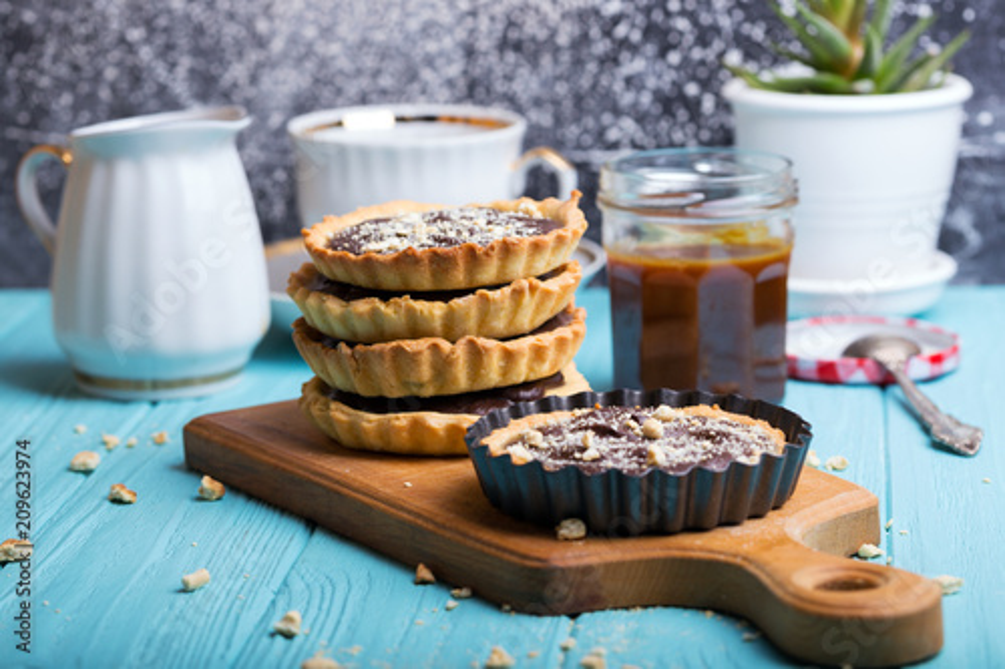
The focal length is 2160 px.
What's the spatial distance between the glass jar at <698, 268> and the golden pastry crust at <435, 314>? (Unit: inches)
Looks like 5.1 in.
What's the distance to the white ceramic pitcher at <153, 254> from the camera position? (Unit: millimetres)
Its depth is about 915 mm.
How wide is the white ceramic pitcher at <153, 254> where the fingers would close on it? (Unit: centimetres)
It measures about 11.9 cm.
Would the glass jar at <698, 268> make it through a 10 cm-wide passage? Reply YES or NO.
YES
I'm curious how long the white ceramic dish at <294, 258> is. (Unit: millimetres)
Around 160 mm long.
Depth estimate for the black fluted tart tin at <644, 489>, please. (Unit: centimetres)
It's 71.3 cm away.
